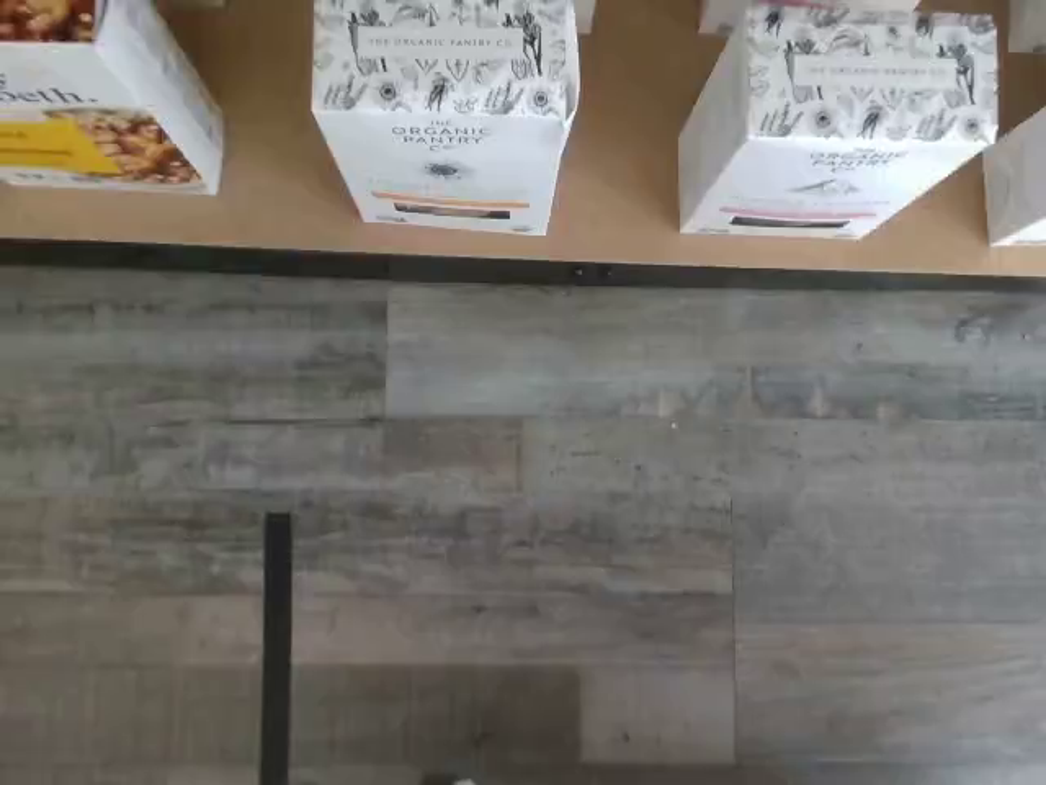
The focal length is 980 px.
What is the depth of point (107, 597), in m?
0.677
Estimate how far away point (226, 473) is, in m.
0.688
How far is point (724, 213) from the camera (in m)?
0.594
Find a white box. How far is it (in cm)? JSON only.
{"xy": [445, 115], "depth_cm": 46.5}
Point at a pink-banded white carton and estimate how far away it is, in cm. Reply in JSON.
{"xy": [842, 123], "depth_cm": 47.1}
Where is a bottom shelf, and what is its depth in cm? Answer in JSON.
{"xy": [621, 221], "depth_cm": 64.6}
